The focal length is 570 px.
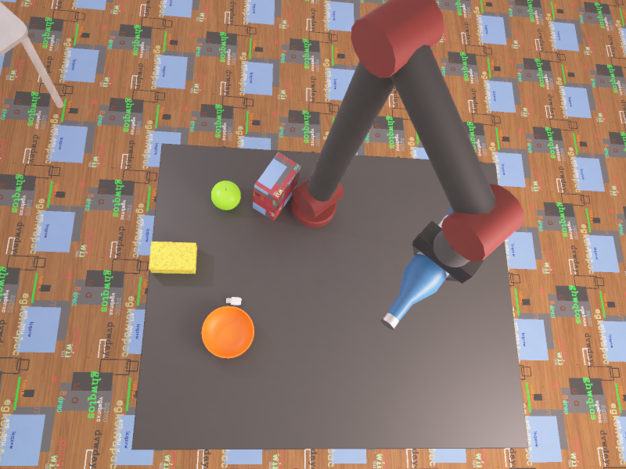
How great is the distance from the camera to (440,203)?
151.4 cm

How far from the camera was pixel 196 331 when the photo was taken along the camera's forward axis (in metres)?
1.324

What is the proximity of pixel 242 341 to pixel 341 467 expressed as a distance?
3.010ft

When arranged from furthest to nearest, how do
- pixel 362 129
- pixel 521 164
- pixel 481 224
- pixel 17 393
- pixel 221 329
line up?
pixel 521 164, pixel 17 393, pixel 221 329, pixel 362 129, pixel 481 224

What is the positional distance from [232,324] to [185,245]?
0.712ft

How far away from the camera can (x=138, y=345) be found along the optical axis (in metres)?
2.036

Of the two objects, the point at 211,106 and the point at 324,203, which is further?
the point at 211,106

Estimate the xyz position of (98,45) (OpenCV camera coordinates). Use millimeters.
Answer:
(-915, -805, 2412)

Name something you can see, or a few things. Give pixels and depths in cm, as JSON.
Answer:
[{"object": "sponge", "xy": [173, 258], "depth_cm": 133.1}, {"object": "bowl", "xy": [228, 332], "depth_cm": 132.8}, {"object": "box", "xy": [275, 186], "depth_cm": 131.1}]

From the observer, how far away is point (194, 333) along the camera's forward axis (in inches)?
52.04

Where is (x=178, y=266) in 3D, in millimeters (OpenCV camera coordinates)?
(-316, 76, 1326)

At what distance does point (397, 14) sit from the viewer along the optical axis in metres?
0.735

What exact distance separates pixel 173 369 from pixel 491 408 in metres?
0.756

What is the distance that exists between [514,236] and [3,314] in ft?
6.549

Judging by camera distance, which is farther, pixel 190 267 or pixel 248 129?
pixel 248 129

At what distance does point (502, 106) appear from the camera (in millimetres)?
2578

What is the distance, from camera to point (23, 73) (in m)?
2.326

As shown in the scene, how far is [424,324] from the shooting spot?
140.0 cm
